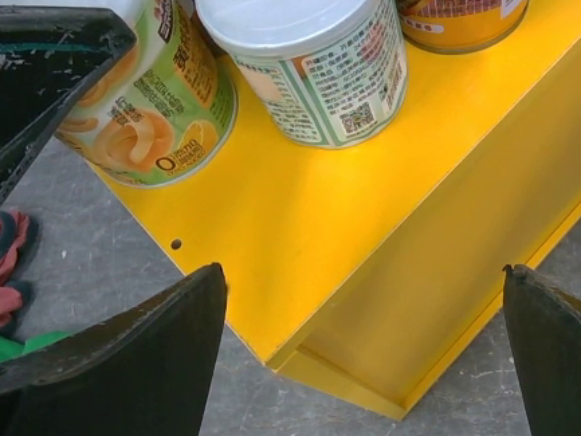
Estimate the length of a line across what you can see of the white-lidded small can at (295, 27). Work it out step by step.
Actual size ~ 6.3 cm
Edges: (217, 43), (395, 8)
Apparent size = sqrt((395 - 217)**2 + (43 - 8)**2) = 181 px
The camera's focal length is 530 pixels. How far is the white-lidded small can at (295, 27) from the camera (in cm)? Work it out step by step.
Depth = focal length * actual size / apparent size = 530 * 6.3 / 181 = 18.4 cm
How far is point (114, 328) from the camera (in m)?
0.098
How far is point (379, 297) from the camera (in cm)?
24.5
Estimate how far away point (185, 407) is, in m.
0.117
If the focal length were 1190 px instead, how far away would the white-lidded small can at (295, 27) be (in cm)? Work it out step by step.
Depth = focal length * actual size / apparent size = 1190 * 6.3 / 181 = 41.4 cm
